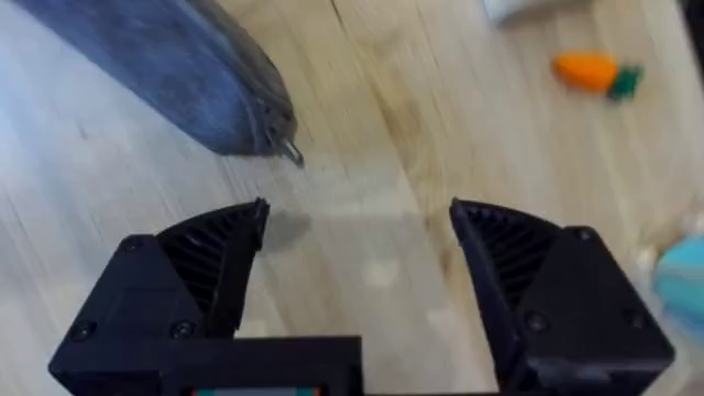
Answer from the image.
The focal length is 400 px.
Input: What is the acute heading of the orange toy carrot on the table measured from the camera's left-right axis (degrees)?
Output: About 13°
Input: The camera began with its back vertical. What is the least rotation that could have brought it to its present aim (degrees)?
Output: About 80°
